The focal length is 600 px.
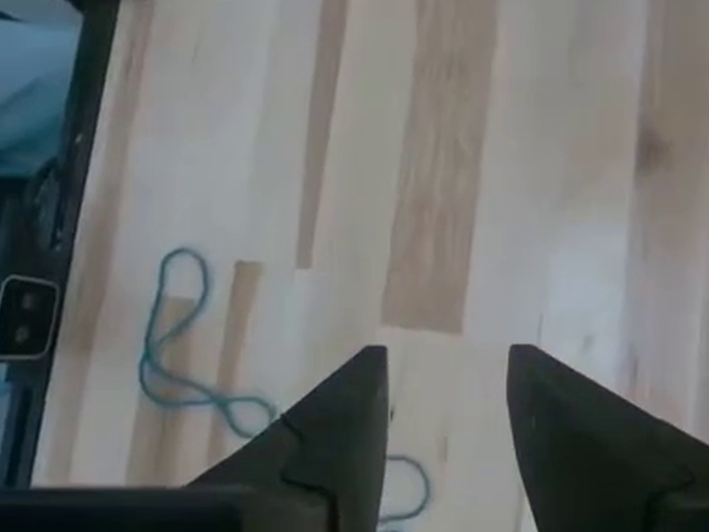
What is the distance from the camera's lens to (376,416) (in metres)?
0.085

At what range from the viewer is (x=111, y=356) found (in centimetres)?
35.2

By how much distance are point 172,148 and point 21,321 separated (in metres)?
0.125

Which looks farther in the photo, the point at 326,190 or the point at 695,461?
the point at 326,190

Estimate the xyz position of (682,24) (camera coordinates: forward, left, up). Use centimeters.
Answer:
(33.8, -19.3, 14.2)

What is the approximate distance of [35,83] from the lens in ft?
2.203

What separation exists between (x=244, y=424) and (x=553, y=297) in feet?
0.615

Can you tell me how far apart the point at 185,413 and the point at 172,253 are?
0.301ft

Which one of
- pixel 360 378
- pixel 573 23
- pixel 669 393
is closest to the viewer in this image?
pixel 360 378

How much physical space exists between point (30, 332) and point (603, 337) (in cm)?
31.1

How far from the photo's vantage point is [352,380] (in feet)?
0.293

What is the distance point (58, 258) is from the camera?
0.359 meters

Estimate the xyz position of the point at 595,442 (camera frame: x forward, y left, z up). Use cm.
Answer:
(6.9, -2.9, -2.1)

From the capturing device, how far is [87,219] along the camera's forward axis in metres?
0.362

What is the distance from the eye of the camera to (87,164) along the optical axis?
1.202 feet

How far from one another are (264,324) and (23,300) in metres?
0.124

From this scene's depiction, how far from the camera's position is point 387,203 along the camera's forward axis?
345 mm

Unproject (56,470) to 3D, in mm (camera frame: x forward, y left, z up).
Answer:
(348, 168, -116)

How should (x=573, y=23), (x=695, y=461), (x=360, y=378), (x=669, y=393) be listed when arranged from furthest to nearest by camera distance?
(x=573, y=23) → (x=669, y=393) → (x=360, y=378) → (x=695, y=461)

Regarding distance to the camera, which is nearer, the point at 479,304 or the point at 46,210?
the point at 479,304

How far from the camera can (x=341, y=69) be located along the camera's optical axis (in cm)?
35.7

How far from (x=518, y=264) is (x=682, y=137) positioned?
0.121 m
